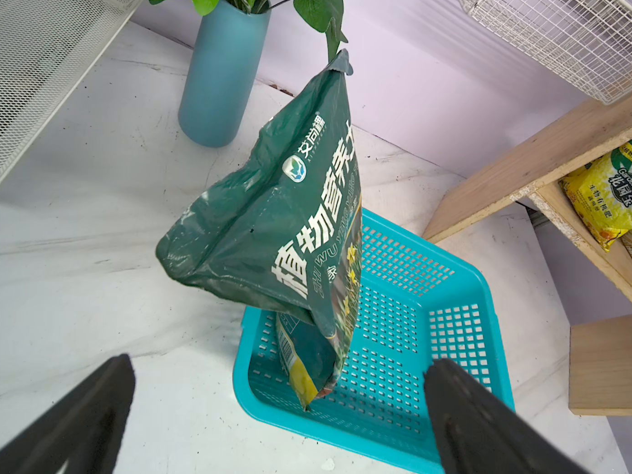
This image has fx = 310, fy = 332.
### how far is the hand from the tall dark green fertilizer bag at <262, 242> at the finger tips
about 7.8 centimeters

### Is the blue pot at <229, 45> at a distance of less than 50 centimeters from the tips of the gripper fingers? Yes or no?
yes

